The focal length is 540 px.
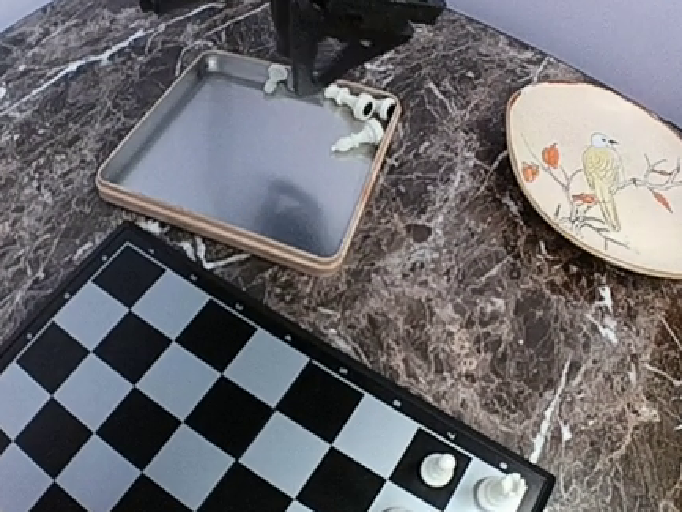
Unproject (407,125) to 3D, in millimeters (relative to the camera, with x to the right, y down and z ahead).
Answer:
(52, -100, 406)

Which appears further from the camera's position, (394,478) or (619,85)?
(619,85)

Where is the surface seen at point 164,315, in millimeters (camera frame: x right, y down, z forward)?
(-93, 32, 274)

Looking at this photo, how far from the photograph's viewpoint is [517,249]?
13.64 inches

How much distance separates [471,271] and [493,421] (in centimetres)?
9.6

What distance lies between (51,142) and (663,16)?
0.59 meters

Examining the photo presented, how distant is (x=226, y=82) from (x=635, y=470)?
1.309 feet

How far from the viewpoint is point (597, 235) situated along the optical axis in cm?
34.8

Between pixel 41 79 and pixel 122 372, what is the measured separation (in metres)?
0.30

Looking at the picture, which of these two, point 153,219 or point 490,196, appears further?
point 490,196

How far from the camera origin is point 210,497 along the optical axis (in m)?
0.22

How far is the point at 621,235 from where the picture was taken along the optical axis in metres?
0.35

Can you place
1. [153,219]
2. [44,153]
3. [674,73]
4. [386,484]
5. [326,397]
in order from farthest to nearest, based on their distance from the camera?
[674,73], [44,153], [153,219], [326,397], [386,484]

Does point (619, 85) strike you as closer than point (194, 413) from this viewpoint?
No

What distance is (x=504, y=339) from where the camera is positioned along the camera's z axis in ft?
1.01

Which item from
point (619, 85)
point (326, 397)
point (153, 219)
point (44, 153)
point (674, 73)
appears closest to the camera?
point (326, 397)

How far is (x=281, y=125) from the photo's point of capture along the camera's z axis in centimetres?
38.9

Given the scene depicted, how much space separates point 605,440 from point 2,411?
33.1 cm

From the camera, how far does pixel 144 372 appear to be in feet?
0.83

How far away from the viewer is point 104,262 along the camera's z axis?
0.29 metres

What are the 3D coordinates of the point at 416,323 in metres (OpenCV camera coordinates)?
(0.044, 0.038, 0.307)

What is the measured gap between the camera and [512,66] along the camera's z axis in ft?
1.55

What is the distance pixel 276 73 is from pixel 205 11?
13.8 cm
